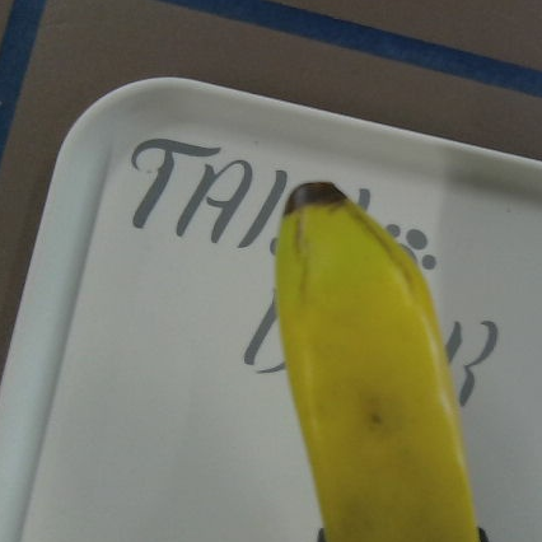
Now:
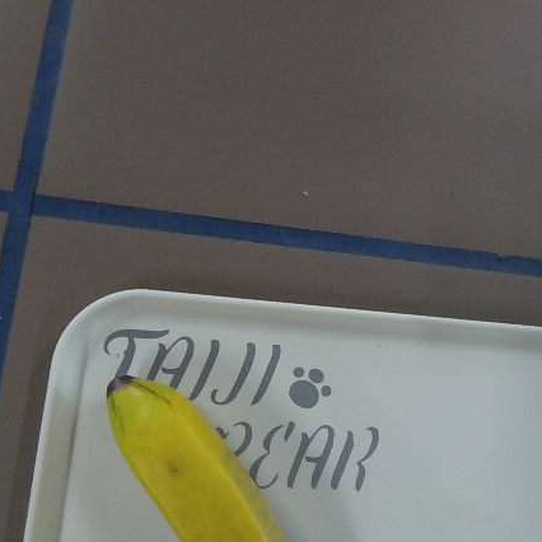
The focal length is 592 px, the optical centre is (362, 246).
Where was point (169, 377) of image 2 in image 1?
[217, 211]
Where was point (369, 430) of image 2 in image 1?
[485, 325]
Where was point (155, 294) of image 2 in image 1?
[206, 92]
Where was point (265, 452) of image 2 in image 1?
hidden
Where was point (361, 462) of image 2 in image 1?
[470, 367]
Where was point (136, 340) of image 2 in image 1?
[176, 155]
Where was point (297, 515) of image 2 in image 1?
hidden
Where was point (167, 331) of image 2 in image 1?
[218, 149]
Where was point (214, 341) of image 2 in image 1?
[280, 172]
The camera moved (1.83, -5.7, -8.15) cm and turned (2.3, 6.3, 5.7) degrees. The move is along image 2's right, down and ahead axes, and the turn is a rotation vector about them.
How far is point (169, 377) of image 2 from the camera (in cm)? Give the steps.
Match in image 1: (217, 211)
Lens distortion: small
Without the rotation = (217, 211) rotated by (-2.3, -6.3, -5.7) degrees = (144, 252)
Parallax in y = 252 - 377 = -125 px
Pixels from centre = 252 - 246 = 6 px
Depth = (focal length · move down - pixels from centre · move ahead) / parallax = (592 · (-5.7) - 6 · (-8.15)) / (-125) = (-3374.4 - (-48.9)) / (-125) = -3325.5 / (-125) = 26.6 cm
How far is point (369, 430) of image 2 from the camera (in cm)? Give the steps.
Match in image 1: (485, 325)
Lens distortion: small
Without the rotation = (485, 325) rotated by (-2.3, -6.3, -5.7) degrees = (427, 338)
Parallax in y = 338 - 430 = -92 px
Pixels from centre = 338 - 246 = 92 px
Depth = (focal length · move down - pixels from centre · move ahead) / parallax = (592 · (-5.7) - 92 · (-8.15)) / (-92) = (-3374.4 - (-749.8)) / (-92) = -2624.6 / (-92) = 28.5 cm
